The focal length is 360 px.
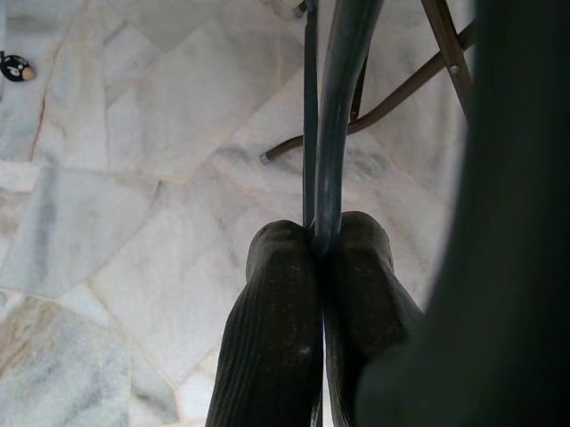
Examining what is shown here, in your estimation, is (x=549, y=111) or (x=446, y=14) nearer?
(x=549, y=111)

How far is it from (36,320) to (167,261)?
0.332 metres

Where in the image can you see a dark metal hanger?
(343,99)

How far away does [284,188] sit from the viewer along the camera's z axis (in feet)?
2.597

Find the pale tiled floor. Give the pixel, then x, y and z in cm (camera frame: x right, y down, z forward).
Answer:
(134, 179), at (-36.0, -8.4, 87.0)

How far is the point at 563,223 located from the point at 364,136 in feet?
2.512

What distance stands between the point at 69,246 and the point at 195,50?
0.591 m

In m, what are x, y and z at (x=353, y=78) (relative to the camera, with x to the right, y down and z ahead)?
(0.016, -0.031, 0.081)

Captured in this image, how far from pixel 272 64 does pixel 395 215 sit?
485mm

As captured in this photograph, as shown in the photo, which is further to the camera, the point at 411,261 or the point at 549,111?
the point at 411,261

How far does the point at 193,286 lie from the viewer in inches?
30.05

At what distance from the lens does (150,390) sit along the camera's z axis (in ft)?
2.359

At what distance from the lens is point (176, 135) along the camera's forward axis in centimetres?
88.4

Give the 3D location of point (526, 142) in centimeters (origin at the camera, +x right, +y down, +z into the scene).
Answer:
(4.9, -1.4, 7.1)

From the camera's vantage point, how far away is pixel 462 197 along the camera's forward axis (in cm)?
8.0

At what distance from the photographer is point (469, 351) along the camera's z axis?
6.5cm

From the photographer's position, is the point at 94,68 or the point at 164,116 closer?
the point at 164,116

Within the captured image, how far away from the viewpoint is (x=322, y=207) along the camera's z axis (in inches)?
3.24

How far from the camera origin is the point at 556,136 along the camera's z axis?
0.070 metres
